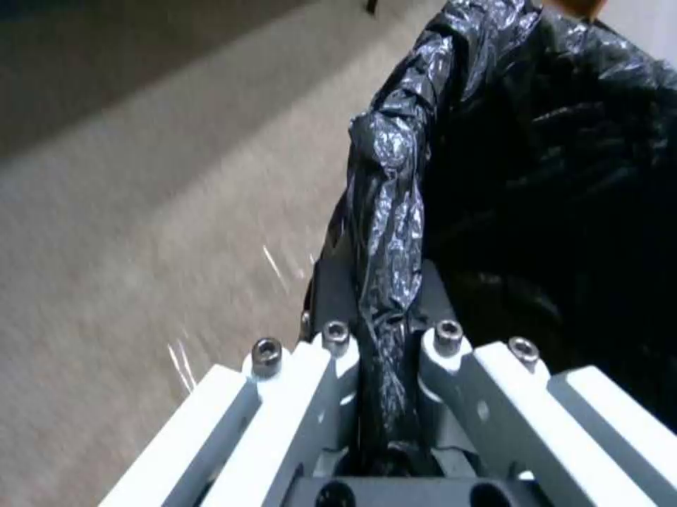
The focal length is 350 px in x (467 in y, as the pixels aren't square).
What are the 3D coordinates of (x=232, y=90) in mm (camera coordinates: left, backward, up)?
(176, -565, 199)

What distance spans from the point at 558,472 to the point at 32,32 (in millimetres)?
663

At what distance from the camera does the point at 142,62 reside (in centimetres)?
51.3

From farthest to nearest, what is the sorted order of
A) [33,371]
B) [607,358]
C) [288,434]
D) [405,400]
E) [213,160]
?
[213,160] → [33,371] → [607,358] → [405,400] → [288,434]

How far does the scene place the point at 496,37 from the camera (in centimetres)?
15.2

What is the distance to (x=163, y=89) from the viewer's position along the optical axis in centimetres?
50.6

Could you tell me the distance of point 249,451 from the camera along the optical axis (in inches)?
2.50

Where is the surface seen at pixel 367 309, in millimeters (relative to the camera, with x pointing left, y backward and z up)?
(-8, -98, -12)

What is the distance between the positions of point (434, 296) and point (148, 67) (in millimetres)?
562

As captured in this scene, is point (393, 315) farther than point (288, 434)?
Yes

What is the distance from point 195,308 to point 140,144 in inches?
7.72

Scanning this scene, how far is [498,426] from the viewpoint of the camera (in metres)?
0.071

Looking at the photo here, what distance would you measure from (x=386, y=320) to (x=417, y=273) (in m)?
0.016

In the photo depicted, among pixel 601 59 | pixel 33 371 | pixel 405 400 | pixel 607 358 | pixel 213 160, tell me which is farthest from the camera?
pixel 213 160

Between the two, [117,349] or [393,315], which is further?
[117,349]

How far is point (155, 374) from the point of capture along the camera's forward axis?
1.111 ft

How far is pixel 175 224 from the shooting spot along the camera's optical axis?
418 mm

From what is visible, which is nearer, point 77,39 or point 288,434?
point 288,434

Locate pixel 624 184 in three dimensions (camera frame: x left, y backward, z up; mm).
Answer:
(-153, -182, 27)

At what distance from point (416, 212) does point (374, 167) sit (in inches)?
0.70

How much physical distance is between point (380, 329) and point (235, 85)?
559 millimetres

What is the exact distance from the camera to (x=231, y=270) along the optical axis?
1.372 feet

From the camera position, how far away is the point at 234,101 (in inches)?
21.89
